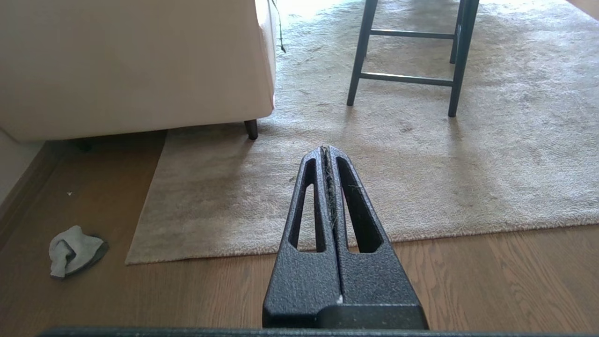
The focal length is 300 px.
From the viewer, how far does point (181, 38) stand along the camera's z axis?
74.0cm

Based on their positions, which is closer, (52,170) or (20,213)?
(20,213)

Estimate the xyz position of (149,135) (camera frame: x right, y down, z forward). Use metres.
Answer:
(-0.585, -0.138, 1.160)

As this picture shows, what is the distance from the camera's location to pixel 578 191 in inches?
33.71

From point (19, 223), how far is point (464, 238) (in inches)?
52.46

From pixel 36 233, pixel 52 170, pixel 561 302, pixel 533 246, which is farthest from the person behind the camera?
pixel 52 170

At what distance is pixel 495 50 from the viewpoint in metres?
1.33

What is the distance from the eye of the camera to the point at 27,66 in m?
0.77

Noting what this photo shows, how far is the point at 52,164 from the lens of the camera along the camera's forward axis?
1.08 meters

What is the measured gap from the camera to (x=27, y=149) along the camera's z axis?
101.3 cm

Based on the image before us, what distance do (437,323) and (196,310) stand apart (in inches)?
22.22

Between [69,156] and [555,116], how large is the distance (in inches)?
69.85

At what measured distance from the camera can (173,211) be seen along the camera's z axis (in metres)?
0.92

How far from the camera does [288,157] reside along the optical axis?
1024 mm

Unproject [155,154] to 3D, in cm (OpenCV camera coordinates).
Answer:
(-52.5, -5.8, 108.9)

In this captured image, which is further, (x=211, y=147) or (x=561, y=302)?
(x=211, y=147)

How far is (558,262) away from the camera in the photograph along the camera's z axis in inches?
29.14

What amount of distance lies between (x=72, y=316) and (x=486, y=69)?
5.394 ft

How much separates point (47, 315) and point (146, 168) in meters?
0.48

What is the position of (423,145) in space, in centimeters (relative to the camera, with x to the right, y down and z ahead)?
(41.3, -8.5, 100.8)

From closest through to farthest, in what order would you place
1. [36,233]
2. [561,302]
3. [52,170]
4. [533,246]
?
[561,302] < [533,246] < [36,233] < [52,170]

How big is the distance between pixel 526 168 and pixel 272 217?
79.2 centimetres

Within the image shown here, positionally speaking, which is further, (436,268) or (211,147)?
(211,147)
